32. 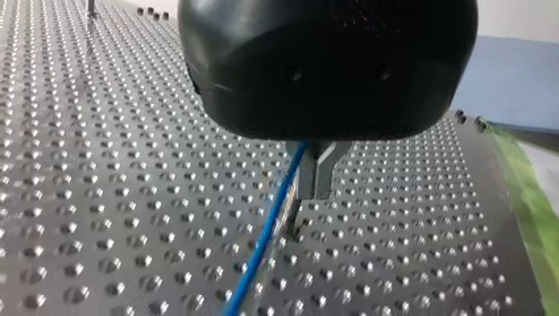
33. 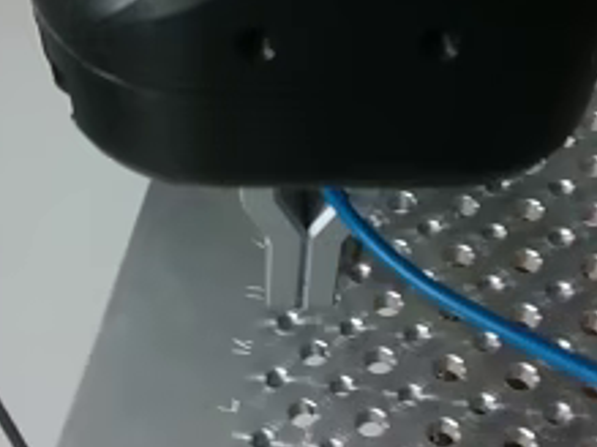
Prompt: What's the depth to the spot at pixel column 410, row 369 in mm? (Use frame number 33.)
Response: The depth is 248 millimeters.

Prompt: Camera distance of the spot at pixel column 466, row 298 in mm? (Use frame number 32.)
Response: Somewhere near 218 millimeters.

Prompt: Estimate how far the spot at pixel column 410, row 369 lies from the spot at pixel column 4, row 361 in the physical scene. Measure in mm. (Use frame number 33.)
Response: It's about 135 millimeters.

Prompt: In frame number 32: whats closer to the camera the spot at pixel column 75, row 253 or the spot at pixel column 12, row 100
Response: The spot at pixel column 75, row 253 is nearer the lens.

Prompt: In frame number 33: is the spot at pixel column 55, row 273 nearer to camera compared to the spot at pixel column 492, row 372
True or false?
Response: False.

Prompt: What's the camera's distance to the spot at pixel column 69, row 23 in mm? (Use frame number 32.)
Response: Somewhere near 492 millimeters.

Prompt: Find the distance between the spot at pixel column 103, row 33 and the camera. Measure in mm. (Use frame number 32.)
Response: It's 492 millimeters away.

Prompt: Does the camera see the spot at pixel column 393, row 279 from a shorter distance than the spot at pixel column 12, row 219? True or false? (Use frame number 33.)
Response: True.

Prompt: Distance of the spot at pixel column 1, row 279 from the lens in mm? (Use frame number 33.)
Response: Its depth is about 292 millimeters.

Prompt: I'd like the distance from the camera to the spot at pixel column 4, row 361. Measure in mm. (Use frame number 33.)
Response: The camera is 273 millimeters from the spot at pixel column 4, row 361.

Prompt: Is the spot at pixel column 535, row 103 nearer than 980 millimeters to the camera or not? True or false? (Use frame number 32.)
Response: True.

